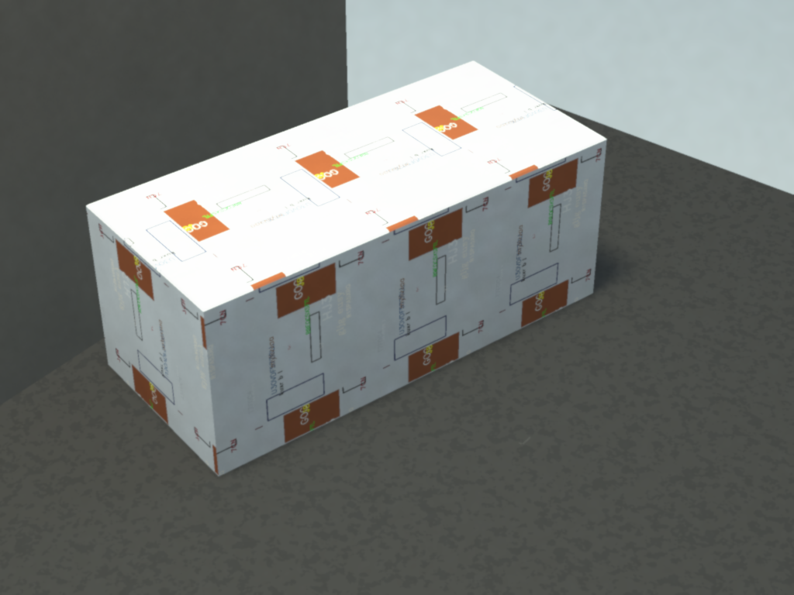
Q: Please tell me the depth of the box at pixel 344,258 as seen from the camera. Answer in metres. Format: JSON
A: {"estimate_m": 0.70}
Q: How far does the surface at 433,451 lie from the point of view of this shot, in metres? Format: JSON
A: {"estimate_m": 0.73}
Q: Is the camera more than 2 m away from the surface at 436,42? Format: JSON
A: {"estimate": true}
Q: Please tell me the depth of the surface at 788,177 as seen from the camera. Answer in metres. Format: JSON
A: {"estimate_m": 2.36}
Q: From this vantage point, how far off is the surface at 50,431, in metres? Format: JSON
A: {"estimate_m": 0.74}
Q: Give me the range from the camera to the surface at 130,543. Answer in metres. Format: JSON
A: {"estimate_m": 0.68}
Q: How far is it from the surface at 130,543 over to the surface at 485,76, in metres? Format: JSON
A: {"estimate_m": 0.31}
